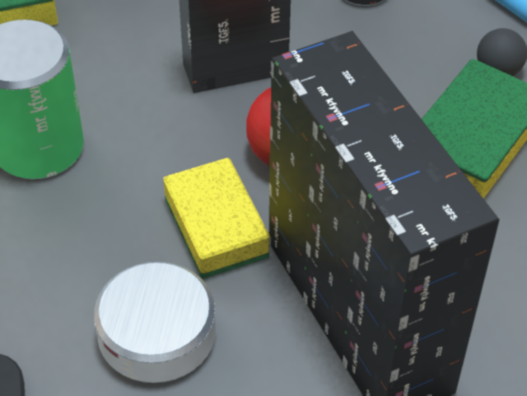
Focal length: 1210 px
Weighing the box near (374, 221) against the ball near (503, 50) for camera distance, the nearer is the box.
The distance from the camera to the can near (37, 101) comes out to 0.901 m.
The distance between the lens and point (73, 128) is 0.953 m.
